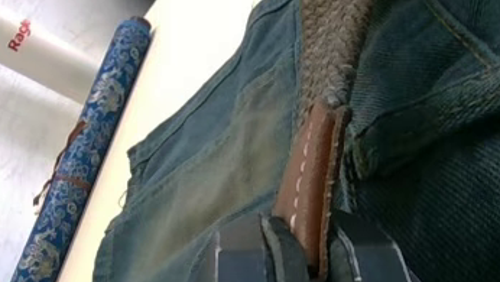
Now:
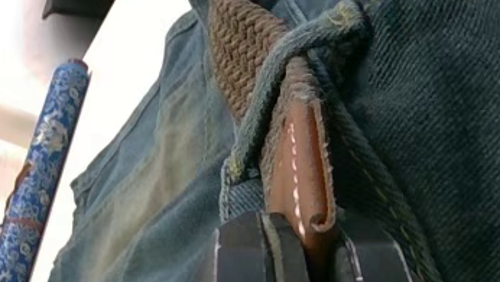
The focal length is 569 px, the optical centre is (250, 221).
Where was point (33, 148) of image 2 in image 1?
[89, 105]
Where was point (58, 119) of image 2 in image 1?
[116, 78]
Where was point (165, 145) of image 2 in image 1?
[244, 133]
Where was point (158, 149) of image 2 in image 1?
[233, 135]
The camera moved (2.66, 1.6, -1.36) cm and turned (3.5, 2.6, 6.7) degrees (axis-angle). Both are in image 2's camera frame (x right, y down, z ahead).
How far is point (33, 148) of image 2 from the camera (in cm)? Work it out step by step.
Same point in image 1: (89, 105)
Lens distortion: small
With the camera's turn undone = (89, 105) rotated by (-3.5, -2.6, -6.7) degrees = (52, 160)
Disparity in x = 52 - 33 = 19 px
Pixels from centre = 52 - 250 = -198 px
Depth = (focal length * move right - pixels from centre * move ahead) / disparity = (569 * 2.66 - (-198) * (-1.36)) / 19 = (1513.54 - 269.28) / 19 = 1244.26 / 19 = 65.5 cm
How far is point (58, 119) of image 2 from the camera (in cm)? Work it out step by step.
Same point in image 1: (116, 78)
Lens distortion: small
With the camera's turn undone = (116, 78) rotated by (-3.5, -2.6, -6.7) degrees = (77, 131)
Disparity in x = 77 - 58 = 19 px
Pixels from centre = 77 - 250 = -173 px
Depth = (focal length * move right - pixels from centre * move ahead) / disparity = (569 * 2.66 - (-173) * (-1.36)) / 19 = (1513.54 - 235.28) / 19 = 1278.26 / 19 = 67.3 cm
